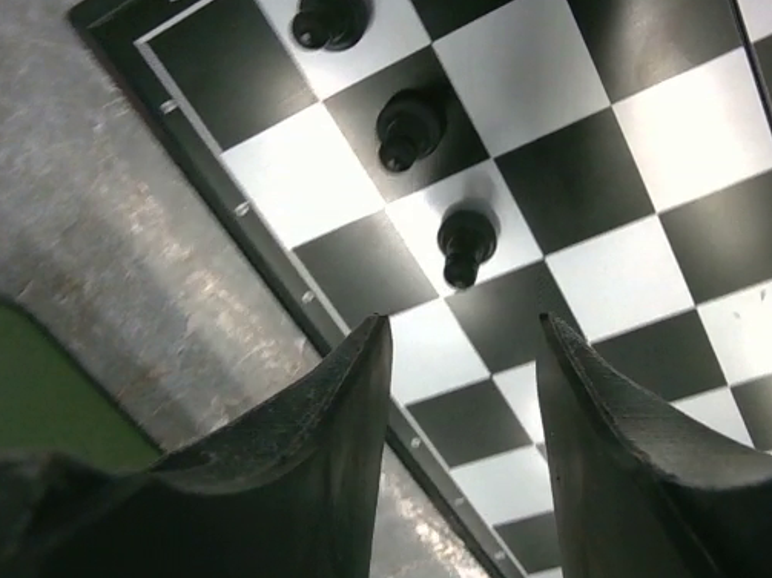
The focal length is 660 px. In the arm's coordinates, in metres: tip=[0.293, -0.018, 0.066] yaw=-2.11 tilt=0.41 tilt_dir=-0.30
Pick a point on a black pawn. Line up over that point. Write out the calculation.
Black pawn: pixel (467, 233)
Spot straight below the gripper: (470, 291)
Gap right in the image ≈ -0.001 m
Gap up in the image ≈ 0.010 m
Image right, in the arm's axes = (cos(yaw), sin(yaw)) = (cos(-2.11), sin(-2.11)) = (-0.513, -0.858)
Image up, in the arm's axes = (-sin(yaw), cos(yaw)) = (0.858, -0.513)
Move = gap right × image right + gap up × image up = -0.001 × (-0.513, -0.858) + 0.010 × (0.858, -0.513) = (0.009, -0.004) m
Target = tip + move = (0.293, -0.018) + (0.009, -0.004) = (0.302, -0.022) m
Length of the move = √(0.009² + (-0.004)²) = 0.010 m
Already lined up (within 0.02 m)? 0.010 < 0.02, so yes
